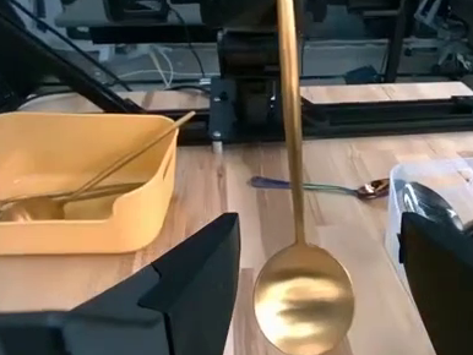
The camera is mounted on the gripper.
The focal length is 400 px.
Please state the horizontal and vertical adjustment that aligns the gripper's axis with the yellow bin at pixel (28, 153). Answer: It's 30cm to the left and 9cm down.
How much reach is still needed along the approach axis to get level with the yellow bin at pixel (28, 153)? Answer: The yellow bin is 31cm ahead.
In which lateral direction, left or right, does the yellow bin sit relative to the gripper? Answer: left
